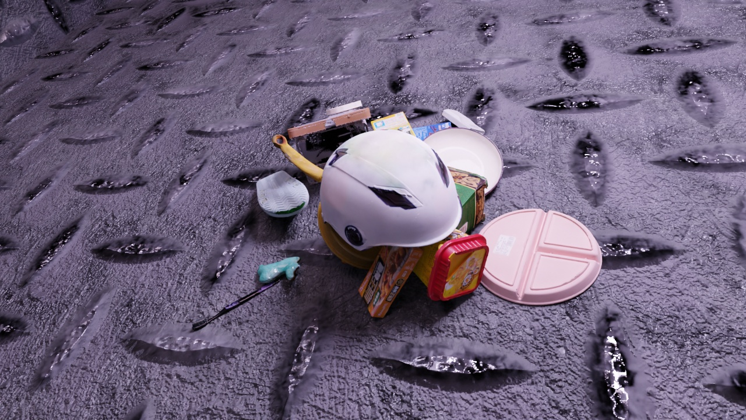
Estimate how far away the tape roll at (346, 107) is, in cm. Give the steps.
Opposite edges: (325, 113), (361, 103)
Real size across the view ≈ 8.8 cm
Apparent size = √((361 - 325)² + (113 - 103)²) = 37 px
Focal length ≈ 530 px
Depth = focal length × real size / apparent size = 530 × 8.8 / 37 = 126.1 cm
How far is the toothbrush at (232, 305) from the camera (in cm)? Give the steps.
Opposite edges: (191, 329), (281, 279)
Real size across the view ≈ 19.9 cm
Apparent size = √((281 - 191)² + (329 - 279)²) = 103 px
Depth = focal length × real size / apparent size = 530 × 19.9 / 103 = 102.4 cm
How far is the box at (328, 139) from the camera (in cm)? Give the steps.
Opposite edges: (288, 143), (371, 115)
Real size across the view ≈ 20.0 cm
Apparent size = √((371 - 288)² + (143 - 115)²) = 88 px
Depth = focal length × real size / apparent size = 530 × 20.0 / 88 = 120.5 cm
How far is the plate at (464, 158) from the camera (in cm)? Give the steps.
Opposite edges: (430, 135), (496, 185)
Real size across the view ≈ 18.1 cm
Apparent size = √((496 - 430)² + (185 - 135)²) = 83 px
Depth = focal length × real size / apparent size = 530 × 18.1 / 83 = 115.6 cm
